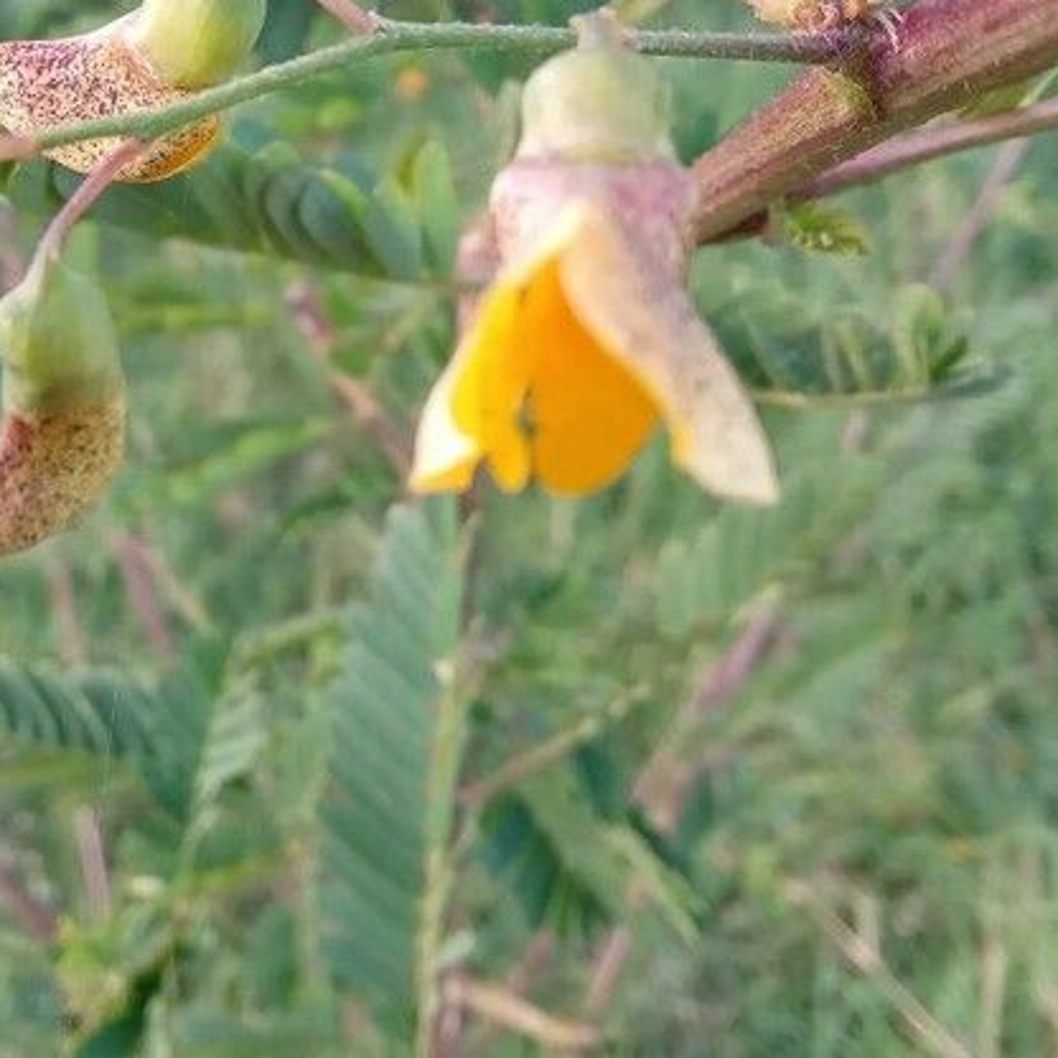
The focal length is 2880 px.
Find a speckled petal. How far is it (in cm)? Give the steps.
Position in the image: (665, 339)
Edges: (591, 197), (754, 502)
Apparent span = sqrt((754 - 591)^2 + (502 - 197)^2) = 346 px
Actual span ≈ 1.5 cm
Distance from the camera = focal length * actual span / apparent span = 2880 * 1.5 / 346 = 12.5 cm
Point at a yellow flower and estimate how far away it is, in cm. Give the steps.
Position in the image: (588, 339)
Edges: (573, 75), (593, 487)
Apparent span = sqrt((593 - 573)^2 + (487 - 75)^2) = 412 px
Actual span ≈ 1.8 cm
Distance from the camera = focal length * actual span / apparent span = 2880 * 1.8 / 412 = 12.6 cm
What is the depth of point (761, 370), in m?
0.20
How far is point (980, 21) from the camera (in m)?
0.13
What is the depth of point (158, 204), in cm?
18.6
